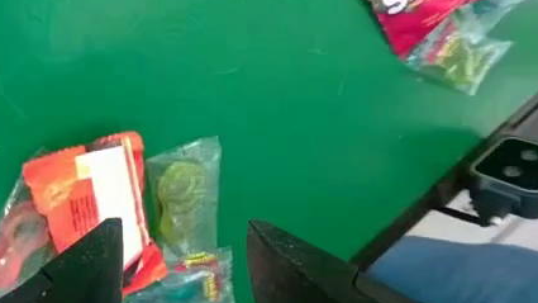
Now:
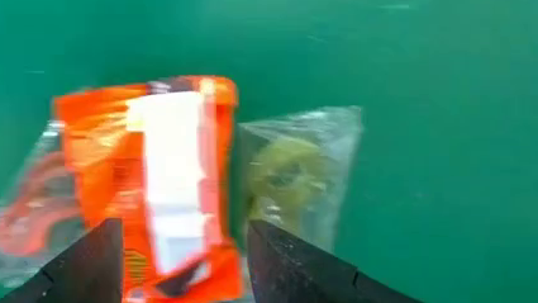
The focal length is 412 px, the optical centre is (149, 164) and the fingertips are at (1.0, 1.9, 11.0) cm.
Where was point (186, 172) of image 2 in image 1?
[124, 199]
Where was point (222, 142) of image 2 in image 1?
[139, 175]
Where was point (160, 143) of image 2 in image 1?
[103, 183]
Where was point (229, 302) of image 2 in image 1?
[159, 281]
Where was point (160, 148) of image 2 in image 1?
[103, 187]
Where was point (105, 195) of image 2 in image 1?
[68, 227]
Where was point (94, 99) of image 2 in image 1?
[51, 160]
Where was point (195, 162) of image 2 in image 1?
[129, 191]
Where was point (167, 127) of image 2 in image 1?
[107, 171]
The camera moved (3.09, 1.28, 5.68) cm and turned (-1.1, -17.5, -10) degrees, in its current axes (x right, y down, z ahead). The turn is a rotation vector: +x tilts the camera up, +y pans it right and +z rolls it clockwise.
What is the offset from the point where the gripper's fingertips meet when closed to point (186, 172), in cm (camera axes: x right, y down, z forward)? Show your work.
Same point in image 1: (124, 199)
Lens distortion: small
Corrected for the turn = (124, 199) rotated by (1.1, 17.5, 10) degrees = (246, 198)
Disparity in x = 246 - 186 = 60 px
Pixels from centre = 246 - 149 = 97 px
Depth = (focal length * move right - pixels from centre * move ahead) / disparity = (412 * 3.09 - 97 * 5.68) / 60 = (1273.08 - 550.96) / 60 = 722.12 / 60 = 12.0 cm
Right of the camera = (x - centre x) * depth / focal length = (186 - 149) * 12.0 / 412 = 1.1 cm
Down from the camera = (y - centre y) * depth / focal length = (172 - 164) * 12.0 / 412 = 0.2 cm
Offset = (right, down, depth) - fingertips = (1.1, 0.2, 12.0) - (1.0, 1.9, 11.0) = (0.1, -1.7, 1.0) cm
Between the fingers? no
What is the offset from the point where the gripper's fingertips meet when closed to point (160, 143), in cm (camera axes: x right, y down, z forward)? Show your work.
Same point in image 1: (103, 183)
Lens distortion: small
Corrected for the turn = (103, 183) rotated by (1.1, 17.5, 10) degrees = (227, 178)
Disparity in x = 227 - 160 = 67 px
Pixels from centre = 227 - 149 = 78 px
Depth = (focal length * move right - pixels from centre * move ahead) / disparity = (412 * 3.09 - 78 * 5.68) / 67 = (1273.08 - 443.04) / 67 = 830.04 / 67 = 12.4 cm
Right of the camera = (x - centre x) * depth / focal length = (160 - 149) * 12.4 / 412 = 0.3 cm
Down from the camera = (y - centre y) * depth / focal length = (143 - 164) * 12.4 / 412 = -0.6 cm
Offset = (right, down, depth) - fingertips = (0.3, -0.6, 12.4) - (1.0, 1.9, 11.0) = (-0.7, -2.5, 1.4) cm
Between the fingers? no
